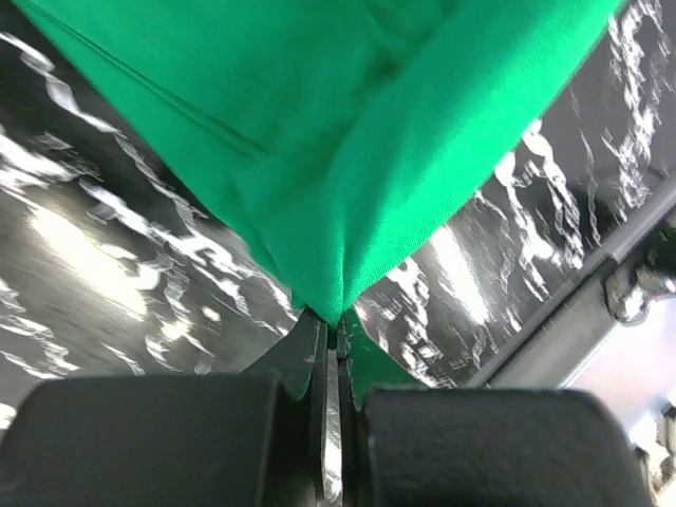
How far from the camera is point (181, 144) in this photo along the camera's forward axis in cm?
22.1

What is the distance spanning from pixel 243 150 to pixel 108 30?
0.269 feet

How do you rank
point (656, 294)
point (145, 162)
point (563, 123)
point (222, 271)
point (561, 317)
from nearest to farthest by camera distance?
point (145, 162) → point (222, 271) → point (563, 123) → point (561, 317) → point (656, 294)

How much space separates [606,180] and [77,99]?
47.7 centimetres

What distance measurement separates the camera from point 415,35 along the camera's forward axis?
0.781 ft

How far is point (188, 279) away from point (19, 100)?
0.120m

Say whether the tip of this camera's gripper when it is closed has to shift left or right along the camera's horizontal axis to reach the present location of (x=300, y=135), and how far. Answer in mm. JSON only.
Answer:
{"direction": "left", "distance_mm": 20}

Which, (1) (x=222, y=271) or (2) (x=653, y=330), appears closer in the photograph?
(1) (x=222, y=271)

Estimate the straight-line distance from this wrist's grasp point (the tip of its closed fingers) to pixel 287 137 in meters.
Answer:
0.125

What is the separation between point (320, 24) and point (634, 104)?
0.362m

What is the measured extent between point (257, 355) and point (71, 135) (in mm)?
176

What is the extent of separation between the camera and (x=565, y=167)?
394 mm

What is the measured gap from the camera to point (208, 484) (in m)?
0.038

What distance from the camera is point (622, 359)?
0.609 metres

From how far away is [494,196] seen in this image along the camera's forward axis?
1.180 feet

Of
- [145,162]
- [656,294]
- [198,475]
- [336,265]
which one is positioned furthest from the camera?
[656,294]

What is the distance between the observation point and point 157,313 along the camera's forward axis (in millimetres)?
250

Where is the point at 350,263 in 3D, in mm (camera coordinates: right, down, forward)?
(3, 2, 125)

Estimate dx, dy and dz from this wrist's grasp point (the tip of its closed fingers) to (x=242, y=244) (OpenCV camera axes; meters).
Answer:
(-0.059, -0.027, 0.111)

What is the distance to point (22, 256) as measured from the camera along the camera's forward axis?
0.206 meters

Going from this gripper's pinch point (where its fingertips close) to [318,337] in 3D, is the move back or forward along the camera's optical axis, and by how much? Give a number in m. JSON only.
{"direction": "back", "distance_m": 0.044}

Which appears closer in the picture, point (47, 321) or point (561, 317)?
point (47, 321)

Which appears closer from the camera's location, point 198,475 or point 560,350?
point 198,475

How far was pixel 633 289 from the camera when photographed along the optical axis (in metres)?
0.510

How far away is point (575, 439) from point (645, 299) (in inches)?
24.71

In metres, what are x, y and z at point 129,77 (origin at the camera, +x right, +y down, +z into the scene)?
(-0.103, -0.088, 0.200)

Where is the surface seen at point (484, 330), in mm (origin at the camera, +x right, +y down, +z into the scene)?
(147, 74, 418)
